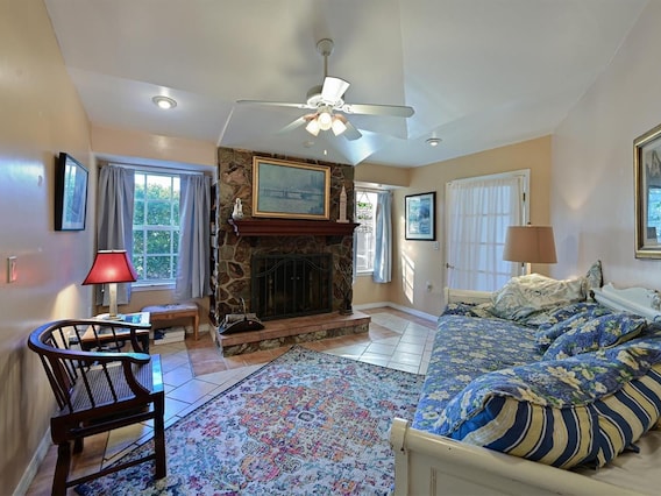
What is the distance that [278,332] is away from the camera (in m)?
3.55

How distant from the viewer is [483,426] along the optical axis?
789 mm

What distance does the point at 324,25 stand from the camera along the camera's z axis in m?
2.25

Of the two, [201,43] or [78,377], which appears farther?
[201,43]

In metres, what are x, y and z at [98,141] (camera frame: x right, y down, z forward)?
(-2.38, -1.10, 3.16)

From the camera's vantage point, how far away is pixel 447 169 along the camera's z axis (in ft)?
14.9

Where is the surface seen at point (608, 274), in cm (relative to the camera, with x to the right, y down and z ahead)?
(207, 20, 223)

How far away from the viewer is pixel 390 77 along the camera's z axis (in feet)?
9.15

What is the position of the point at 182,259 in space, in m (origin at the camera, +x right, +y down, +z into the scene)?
(-1.89, 0.14, 3.91)

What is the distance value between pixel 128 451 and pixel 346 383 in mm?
1582

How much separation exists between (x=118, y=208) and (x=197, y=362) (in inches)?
80.8

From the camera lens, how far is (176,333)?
375 centimetres

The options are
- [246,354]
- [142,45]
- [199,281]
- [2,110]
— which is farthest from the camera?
[199,281]

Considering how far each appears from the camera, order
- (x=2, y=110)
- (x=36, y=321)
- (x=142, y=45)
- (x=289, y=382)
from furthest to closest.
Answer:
1. (x=289, y=382)
2. (x=142, y=45)
3. (x=36, y=321)
4. (x=2, y=110)

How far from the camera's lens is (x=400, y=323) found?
4658 mm

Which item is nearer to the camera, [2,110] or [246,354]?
[2,110]

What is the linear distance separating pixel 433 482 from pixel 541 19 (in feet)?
8.66

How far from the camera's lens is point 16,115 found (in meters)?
1.46

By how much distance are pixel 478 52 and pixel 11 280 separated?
10.4 feet

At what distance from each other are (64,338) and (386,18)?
313 centimetres

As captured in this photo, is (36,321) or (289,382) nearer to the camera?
(36,321)

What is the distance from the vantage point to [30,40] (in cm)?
161

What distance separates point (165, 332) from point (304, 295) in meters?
1.74
